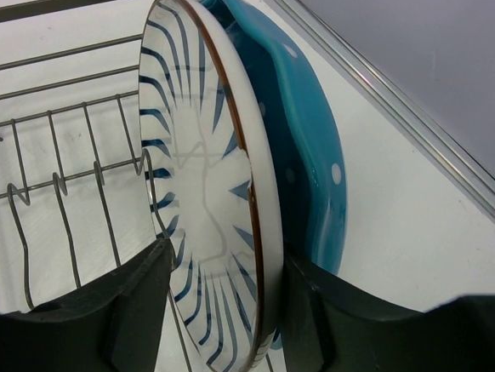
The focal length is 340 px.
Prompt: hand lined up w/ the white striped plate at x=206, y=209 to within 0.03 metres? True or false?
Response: True

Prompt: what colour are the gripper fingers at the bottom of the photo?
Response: the gripper fingers are black.

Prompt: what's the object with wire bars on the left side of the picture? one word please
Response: rack

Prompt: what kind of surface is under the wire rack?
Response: it's a plain, smooth white surface.

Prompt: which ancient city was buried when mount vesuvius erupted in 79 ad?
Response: pompeii was buried by the eruption, along with nearby towns like herculaneum.

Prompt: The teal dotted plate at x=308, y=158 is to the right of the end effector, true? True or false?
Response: True

